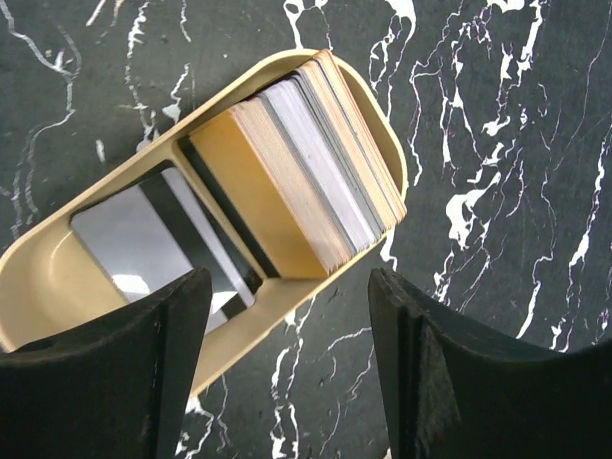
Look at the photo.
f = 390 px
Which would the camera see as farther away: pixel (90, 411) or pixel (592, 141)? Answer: Pixel (592, 141) is deeper.
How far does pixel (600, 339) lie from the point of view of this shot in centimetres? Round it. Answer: About 34 centimeters.
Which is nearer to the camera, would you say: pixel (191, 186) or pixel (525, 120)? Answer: pixel (191, 186)
